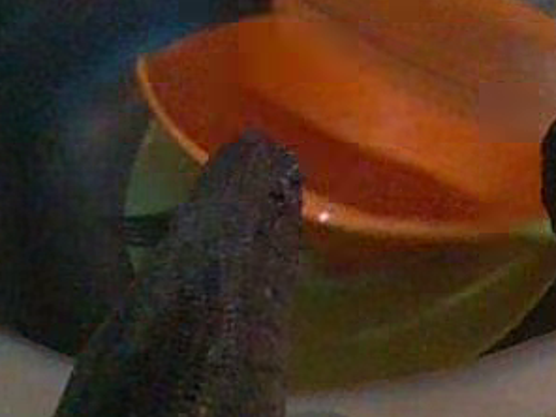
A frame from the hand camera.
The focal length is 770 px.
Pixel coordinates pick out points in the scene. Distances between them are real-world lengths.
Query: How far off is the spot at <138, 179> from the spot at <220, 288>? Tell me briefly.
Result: Estimated: 33.2 cm.
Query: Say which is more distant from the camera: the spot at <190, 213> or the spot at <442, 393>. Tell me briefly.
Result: Probably the spot at <442, 393>.
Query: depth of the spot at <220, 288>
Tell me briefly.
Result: Looks like 7.2 cm.
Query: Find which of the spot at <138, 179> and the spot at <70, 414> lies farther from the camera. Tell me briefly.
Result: The spot at <138, 179> is deeper.
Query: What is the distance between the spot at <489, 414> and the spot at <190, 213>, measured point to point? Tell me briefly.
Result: It's about 6.0 cm.
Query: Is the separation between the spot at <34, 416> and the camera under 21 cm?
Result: Yes.
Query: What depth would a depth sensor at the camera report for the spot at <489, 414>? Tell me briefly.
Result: 11.4 cm or so.
